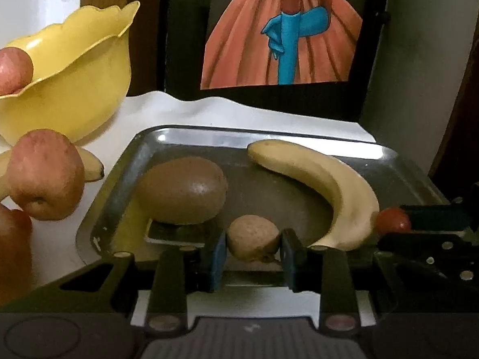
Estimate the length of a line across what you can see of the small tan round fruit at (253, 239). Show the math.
Real size: about 2.3 cm
Endpoints: (253, 214), (253, 261)
Size in pixels = 261 - 214 = 47 px
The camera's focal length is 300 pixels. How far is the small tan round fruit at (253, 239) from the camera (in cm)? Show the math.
Distance = focal length * real size / size in pixels = 300 * 2.3 / 47 = 14.7 cm
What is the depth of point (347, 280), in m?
0.08
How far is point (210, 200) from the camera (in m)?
0.20
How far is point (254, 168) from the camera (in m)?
0.29
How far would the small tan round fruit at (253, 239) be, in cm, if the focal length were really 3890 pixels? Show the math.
Distance = focal length * real size / size in pixels = 3890 * 2.3 / 47 = 190.4 cm
